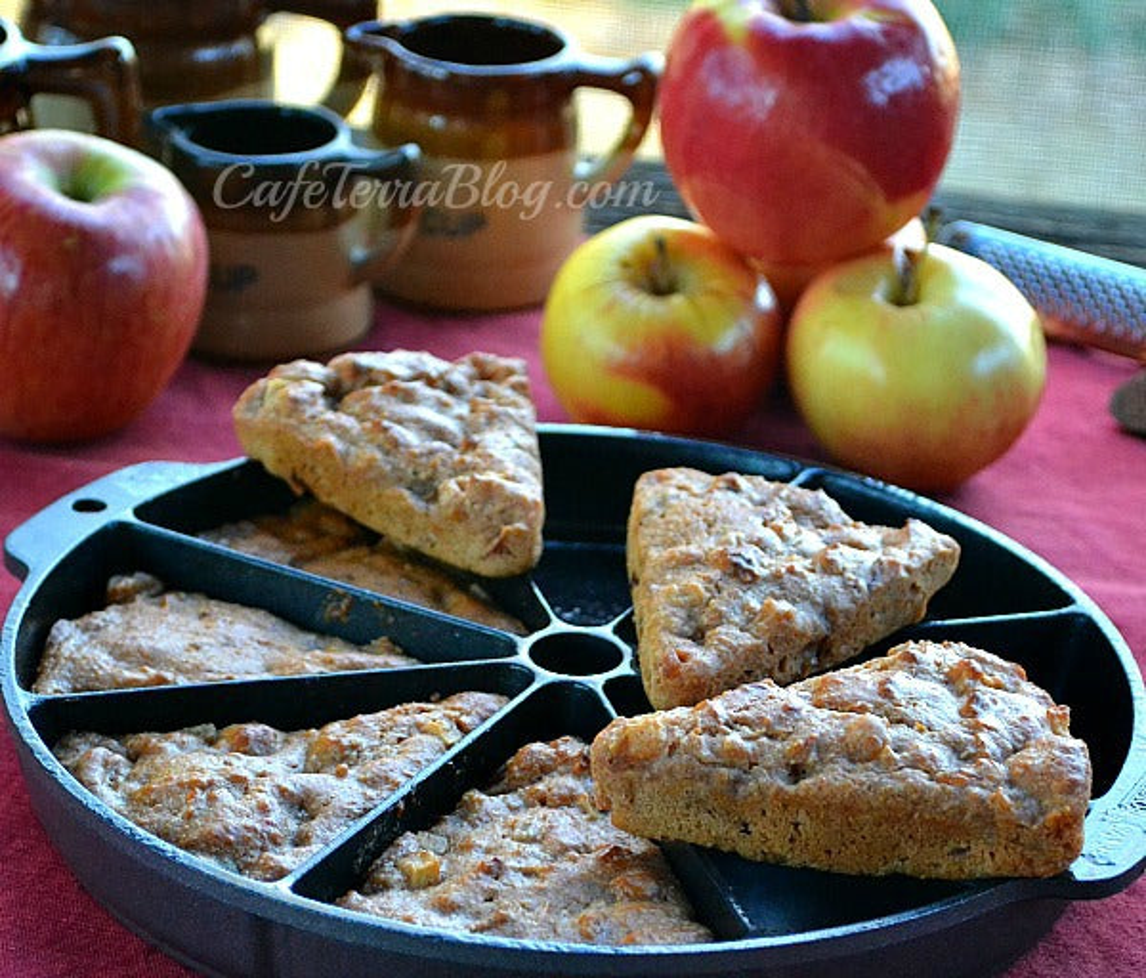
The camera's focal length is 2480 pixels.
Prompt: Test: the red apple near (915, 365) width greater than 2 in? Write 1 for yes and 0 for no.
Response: 1

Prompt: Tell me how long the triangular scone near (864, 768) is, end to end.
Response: 3.9 in.

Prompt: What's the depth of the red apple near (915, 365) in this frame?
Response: 25.7 in.

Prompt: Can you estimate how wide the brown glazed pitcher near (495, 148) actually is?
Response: 3.5 in.

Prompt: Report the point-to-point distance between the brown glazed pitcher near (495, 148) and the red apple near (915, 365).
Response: 6.4 in.

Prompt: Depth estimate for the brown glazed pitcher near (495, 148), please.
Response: 29.4 in.

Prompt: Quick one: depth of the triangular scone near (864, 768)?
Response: 19.3 in.

